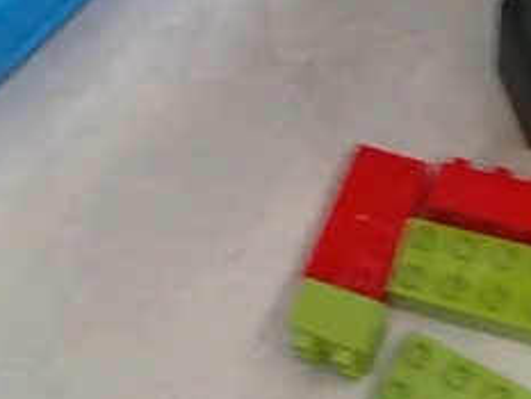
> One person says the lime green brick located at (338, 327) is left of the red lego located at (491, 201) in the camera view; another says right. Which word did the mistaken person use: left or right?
right
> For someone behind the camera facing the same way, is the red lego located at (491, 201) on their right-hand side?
yes
